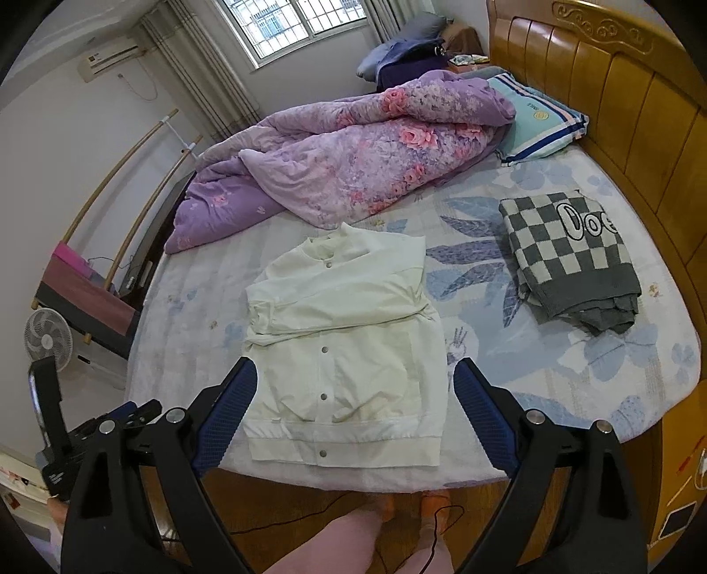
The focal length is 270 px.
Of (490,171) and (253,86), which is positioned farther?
(253,86)

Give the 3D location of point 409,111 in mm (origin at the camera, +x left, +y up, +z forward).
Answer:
(-176, 546, 708)

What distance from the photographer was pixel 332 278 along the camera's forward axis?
2.393ft

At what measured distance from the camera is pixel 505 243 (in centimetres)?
61.3

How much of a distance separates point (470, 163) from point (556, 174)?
0.300 meters

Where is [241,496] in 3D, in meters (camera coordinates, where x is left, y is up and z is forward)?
(0.560, -1.043, 0.976)

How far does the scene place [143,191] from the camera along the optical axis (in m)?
1.900

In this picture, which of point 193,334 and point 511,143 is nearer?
point 511,143

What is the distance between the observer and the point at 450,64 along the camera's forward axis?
1.405m

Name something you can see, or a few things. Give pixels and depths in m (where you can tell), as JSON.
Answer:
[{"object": "wooden headboard", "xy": [619, 88]}, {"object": "cream snap-front jacket", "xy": [345, 318], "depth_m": 0.633}, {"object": "folded checkered sweater", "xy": [570, 256], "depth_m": 0.456}, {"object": "crumpled purple floral quilt", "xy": [353, 154], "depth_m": 0.828}, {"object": "striped pillow", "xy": [538, 118], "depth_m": 0.651}, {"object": "fan", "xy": [48, 337]}]

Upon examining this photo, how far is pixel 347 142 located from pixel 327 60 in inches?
94.84

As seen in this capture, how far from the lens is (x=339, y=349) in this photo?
2.012 ft

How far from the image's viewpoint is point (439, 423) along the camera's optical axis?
45.2 cm

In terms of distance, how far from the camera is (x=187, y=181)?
2174 millimetres

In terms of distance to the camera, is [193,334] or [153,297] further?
[153,297]

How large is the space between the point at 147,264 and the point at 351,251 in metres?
1.862

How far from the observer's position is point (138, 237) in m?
1.835

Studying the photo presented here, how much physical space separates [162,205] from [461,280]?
8.887 ft
